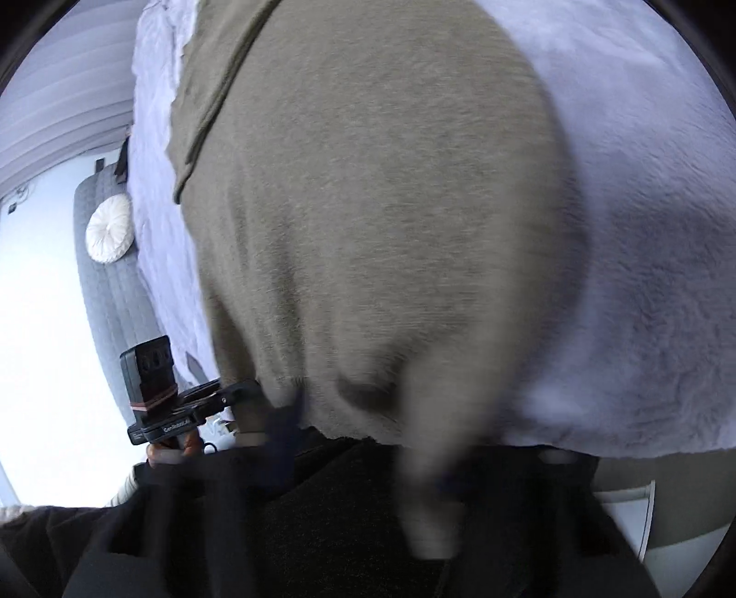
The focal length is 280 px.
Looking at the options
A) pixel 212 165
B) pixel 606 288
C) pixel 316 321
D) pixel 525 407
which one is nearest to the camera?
pixel 606 288

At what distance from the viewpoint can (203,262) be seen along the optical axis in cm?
29.0

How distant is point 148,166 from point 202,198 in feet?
1.584

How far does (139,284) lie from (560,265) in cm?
156.1

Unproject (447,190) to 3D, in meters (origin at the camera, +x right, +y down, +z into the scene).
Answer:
(0.026, -0.039, 0.080)

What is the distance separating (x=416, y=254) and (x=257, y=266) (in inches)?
5.07

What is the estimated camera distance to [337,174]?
0.113 meters

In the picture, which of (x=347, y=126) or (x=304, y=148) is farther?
(x=304, y=148)

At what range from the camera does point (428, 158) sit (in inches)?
3.18

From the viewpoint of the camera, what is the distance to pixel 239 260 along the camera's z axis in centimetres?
21.0

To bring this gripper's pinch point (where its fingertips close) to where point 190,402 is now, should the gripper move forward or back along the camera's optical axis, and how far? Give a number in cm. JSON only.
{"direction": "forward", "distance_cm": 17.1}

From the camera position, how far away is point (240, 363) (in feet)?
0.959

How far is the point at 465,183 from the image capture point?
7.5 cm

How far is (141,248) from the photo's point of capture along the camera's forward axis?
0.941 m

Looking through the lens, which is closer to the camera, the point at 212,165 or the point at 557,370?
the point at 557,370

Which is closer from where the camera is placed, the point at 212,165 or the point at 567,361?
the point at 567,361

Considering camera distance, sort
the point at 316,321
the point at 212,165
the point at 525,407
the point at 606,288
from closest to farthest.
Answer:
the point at 606,288
the point at 525,407
the point at 316,321
the point at 212,165

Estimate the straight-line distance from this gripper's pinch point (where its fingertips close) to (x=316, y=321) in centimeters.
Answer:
5.2

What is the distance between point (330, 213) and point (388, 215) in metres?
0.035

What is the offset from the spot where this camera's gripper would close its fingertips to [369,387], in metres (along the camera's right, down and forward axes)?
(0.002, 0.000, 0.012)

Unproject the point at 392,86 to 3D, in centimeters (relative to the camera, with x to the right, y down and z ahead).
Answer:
(1.1, -8.4, 7.9)

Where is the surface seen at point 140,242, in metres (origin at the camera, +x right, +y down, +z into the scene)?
(-0.999, -0.328, 0.959)

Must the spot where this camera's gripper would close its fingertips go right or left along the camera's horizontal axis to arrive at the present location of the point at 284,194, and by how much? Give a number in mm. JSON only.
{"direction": "left", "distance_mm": 44}

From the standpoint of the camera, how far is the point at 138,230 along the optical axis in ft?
3.132

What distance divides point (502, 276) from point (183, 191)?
0.384m

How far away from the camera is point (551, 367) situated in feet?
0.266

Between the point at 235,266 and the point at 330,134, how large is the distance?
0.152m
